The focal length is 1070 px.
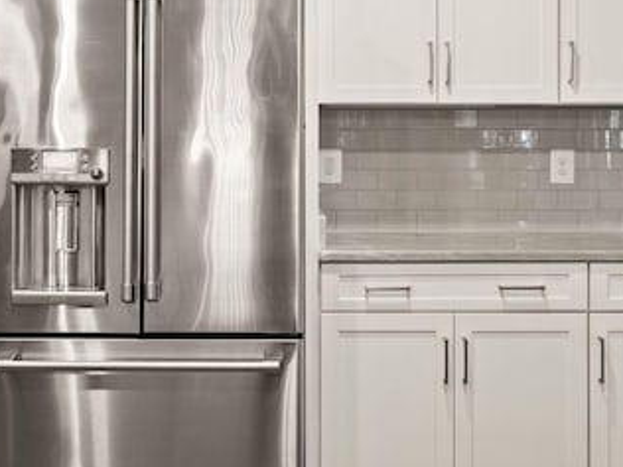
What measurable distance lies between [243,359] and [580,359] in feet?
3.60

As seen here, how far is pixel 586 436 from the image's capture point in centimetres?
342

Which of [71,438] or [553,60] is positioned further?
[553,60]

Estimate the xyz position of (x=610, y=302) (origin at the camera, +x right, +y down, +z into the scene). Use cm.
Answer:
(94, 21, 339)

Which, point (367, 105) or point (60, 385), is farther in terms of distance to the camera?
point (367, 105)

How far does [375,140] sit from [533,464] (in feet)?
4.15

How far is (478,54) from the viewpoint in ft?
11.8

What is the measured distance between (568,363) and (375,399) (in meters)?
0.62

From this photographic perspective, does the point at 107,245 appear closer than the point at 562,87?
Yes

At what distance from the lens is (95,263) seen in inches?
119

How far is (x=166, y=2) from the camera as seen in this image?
298 centimetres

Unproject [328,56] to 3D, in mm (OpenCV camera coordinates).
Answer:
(57, -599, 3576)

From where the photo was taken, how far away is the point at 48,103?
2.98 meters

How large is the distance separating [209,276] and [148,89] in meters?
0.56

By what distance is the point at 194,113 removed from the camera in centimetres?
300

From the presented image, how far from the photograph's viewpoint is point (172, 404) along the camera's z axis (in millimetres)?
3035

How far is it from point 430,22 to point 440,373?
1.17 meters

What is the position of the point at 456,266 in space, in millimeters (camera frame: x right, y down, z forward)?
(453, 104, 3364)

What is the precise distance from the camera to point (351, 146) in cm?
392

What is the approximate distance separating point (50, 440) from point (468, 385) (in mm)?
1281

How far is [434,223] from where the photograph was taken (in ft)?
13.0
